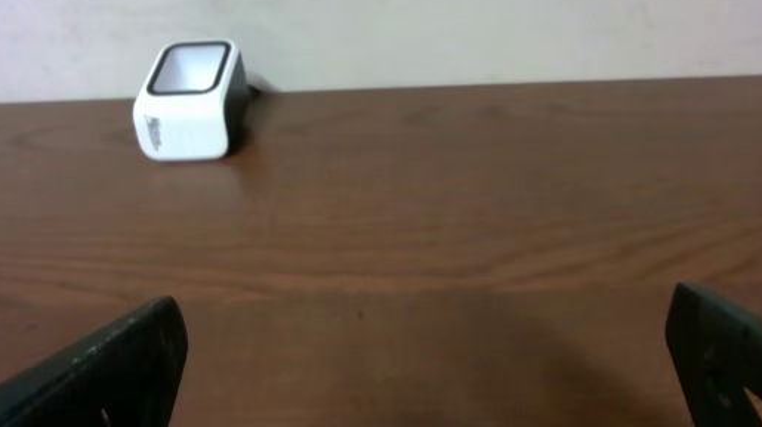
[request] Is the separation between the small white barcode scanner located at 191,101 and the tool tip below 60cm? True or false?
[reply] true
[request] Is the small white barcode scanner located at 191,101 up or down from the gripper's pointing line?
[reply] down
